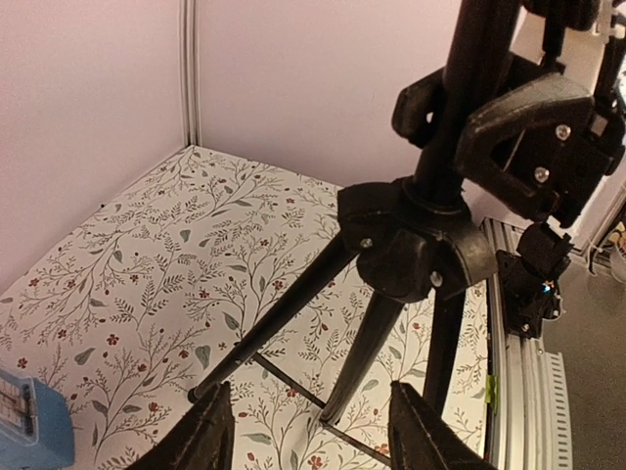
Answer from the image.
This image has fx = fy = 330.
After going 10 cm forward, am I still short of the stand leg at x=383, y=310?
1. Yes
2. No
2
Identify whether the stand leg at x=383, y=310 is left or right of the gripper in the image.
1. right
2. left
1
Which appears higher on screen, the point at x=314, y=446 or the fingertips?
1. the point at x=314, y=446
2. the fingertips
2
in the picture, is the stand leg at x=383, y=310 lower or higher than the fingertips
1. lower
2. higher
2
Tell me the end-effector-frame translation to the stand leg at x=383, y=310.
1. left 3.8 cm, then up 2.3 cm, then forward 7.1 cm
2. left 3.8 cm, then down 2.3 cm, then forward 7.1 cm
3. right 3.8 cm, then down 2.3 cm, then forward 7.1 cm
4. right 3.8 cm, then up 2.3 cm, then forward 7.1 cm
3
